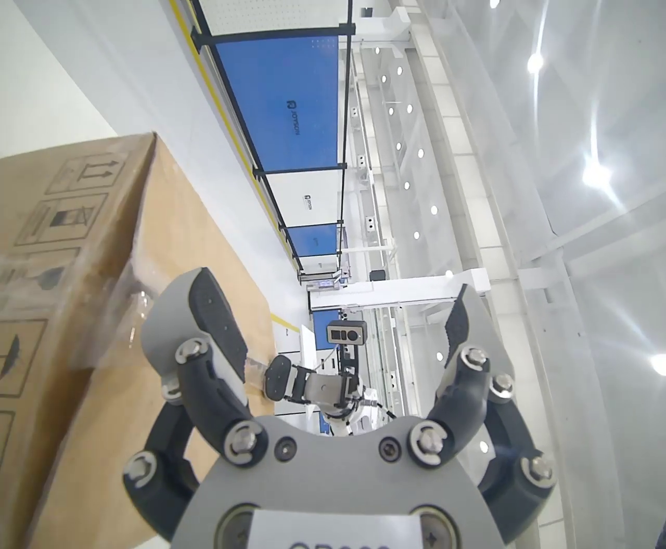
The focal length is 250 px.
Q: What's the spatial distance between the spot at pixel (94, 395) and the spot at pixel (127, 511), in feet? Leave out the unit.
A: 0.2
Q: What's the spatial distance between the spot at pixel (349, 209) and the spot at pixel (573, 28), in feet? Leave out the unit.
A: 21.5
Q: What's the spatial distance between the spot at pixel (306, 139) and the spot at pixel (387, 331), in feet? Leave out the unit.
A: 24.6
Q: quick q: the spot at pixel (349, 209) under 70 ft from the cam? Reply YES or NO.
A: YES
Q: From the camera's point of view, is the spot at pixel (94, 395) or the spot at pixel (387, 331) farther away?
A: spot at pixel (387, 331)
Q: Need the camera-distance difference: the spot at pixel (306, 139) minus the spot at pixel (127, 511). (Unit: feet) Leave out the unit.
A: 8.2
